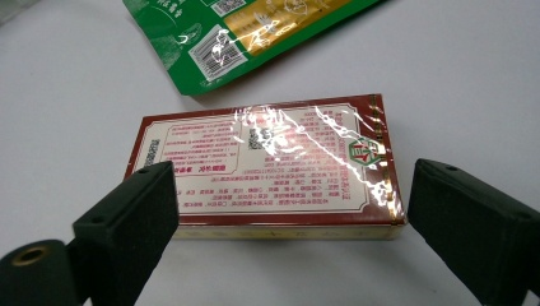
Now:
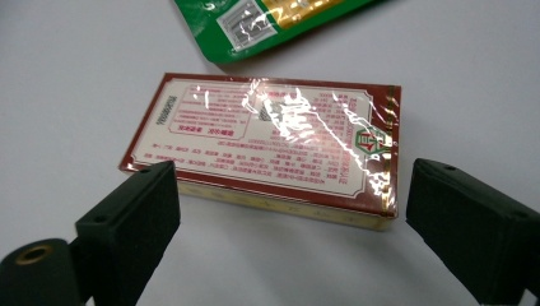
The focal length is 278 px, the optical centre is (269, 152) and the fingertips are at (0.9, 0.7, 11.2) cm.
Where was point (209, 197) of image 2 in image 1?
[210, 238]
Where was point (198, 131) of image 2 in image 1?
[188, 172]
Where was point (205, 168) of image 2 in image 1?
[203, 209]
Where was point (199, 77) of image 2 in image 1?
[179, 115]
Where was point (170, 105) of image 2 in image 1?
[153, 149]
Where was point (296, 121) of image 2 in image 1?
[287, 144]
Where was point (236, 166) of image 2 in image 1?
[234, 201]
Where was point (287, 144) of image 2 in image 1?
[282, 169]
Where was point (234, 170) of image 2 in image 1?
[234, 205]
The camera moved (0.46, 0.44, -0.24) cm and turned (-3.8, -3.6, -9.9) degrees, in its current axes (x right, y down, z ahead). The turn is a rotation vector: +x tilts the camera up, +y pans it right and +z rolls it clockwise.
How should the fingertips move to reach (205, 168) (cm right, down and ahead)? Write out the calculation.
In image 1: (203, 209)
Lens distortion: small
With the camera's turn undone = (203, 209) rotated by (3.8, 3.6, 9.9) degrees = (215, 179)
Shift in y = 179 − 168 = 11 px
Pixels from centre = 179 − 152 = 27 px
Depth = (focal length × move down − pixels from centre × move ahead) / shift = (278 × 0.44 − 27 × (-0.24)) / 11 = (122.32 − (-6.48)) / 11 = 128.8 / 11 = 11.7 cm
Right of the camera = (x − centre x) × depth / focal length = (205 − 269) × 11.7 / 278 = -2.7 cm
Down from the camera = (y − centre y) × depth / focal length = (168 − 152) × 11.7 / 278 = 0.7 cm
From the fingertips = (right, down, depth) − fingertips = (-2.7, 0.7, 11.7) − (0.9, 0.7, 11.2) = (-3.6, 0.0, 0.5) cm
Between the fingers? maybe
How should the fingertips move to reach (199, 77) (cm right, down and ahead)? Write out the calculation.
In image 1: (179, 115)
Lens distortion: small
With the camera's turn undone = (179, 115) rotated by (3.8, 3.6, 9.9) degrees = (206, 83)
Shift in x = 206 − 199 = 7 px, too small to triangulate
Depth ≈ 14.5 cm
Right of the camera = (x − centre x) × depth / focal length = (199 − 269) × 14.5 / 278 = -3.7 cm
Down from the camera = (y − centre y) × depth / focal length = (77 − 152) × 14.5 / 278 = -3.9 cm
From the fingertips = (right, down, depth) − fingertips = (-3.7, -3.9, 14.5) − (0.9, 0.7, 11.2) = (-4.6, -4.6, 3.3) cm
Between the fingers? no
